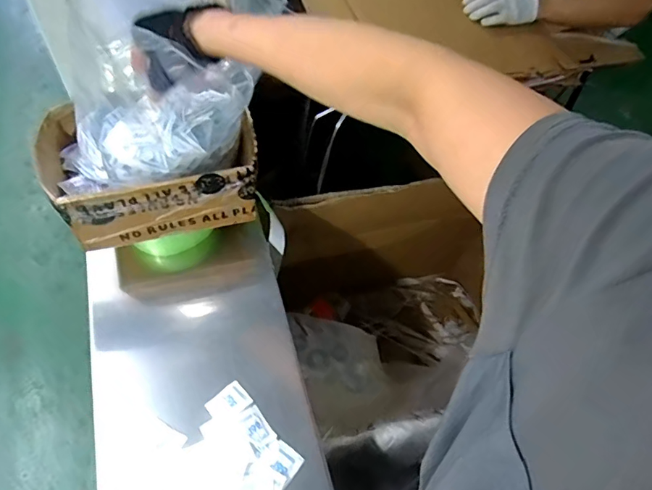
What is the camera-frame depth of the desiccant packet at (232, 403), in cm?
54.3
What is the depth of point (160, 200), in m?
0.509
